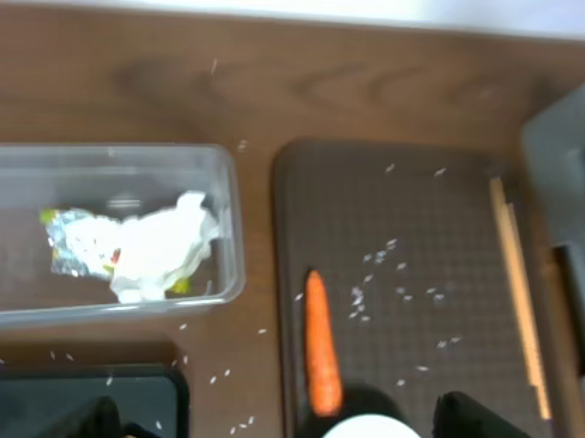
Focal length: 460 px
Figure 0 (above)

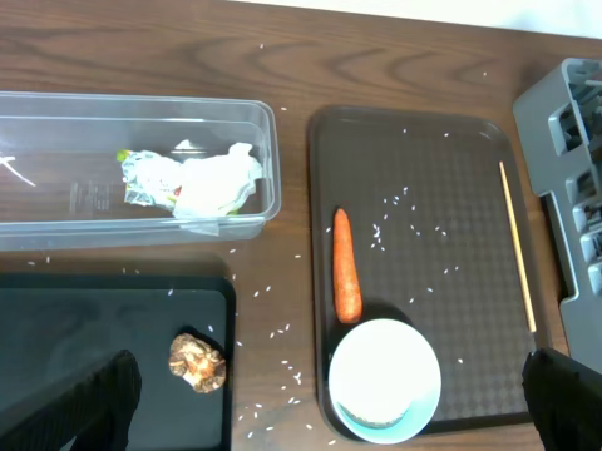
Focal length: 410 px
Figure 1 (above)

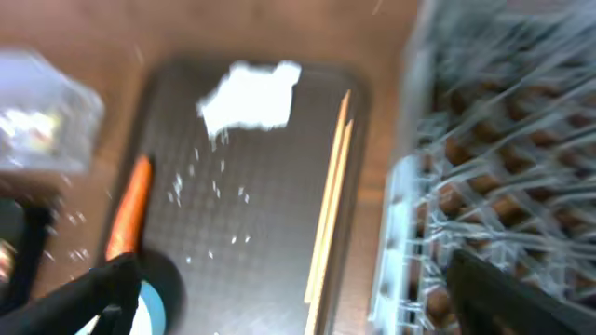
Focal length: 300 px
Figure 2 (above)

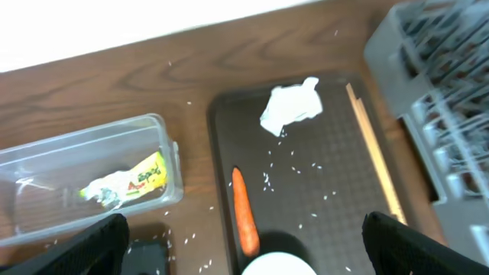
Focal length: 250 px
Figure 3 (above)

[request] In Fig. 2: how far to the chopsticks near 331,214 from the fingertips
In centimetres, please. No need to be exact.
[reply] Around 25 centimeters, I'd say.
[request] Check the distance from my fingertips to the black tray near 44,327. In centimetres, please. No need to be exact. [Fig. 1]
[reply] roughly 43 centimeters
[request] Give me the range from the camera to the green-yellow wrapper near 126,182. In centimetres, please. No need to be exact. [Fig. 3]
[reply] It's roughly 41 centimeters from the lens.
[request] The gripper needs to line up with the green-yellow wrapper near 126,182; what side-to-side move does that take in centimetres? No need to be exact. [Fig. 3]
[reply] 20 centimeters to the left, approximately.
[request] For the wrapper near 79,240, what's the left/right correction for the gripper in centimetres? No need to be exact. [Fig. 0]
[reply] Roughly 18 centimeters to the left for the wrapper near 79,240.
